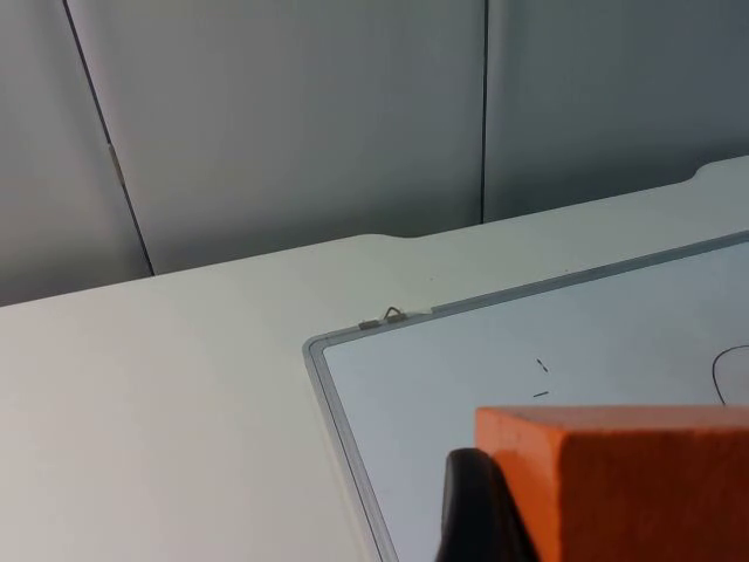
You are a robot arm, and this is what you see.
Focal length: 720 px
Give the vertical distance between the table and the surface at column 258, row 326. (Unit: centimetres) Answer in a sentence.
It's 0.0 centimeters up.
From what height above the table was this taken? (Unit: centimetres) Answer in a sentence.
The camera is at 40.6 centimeters.
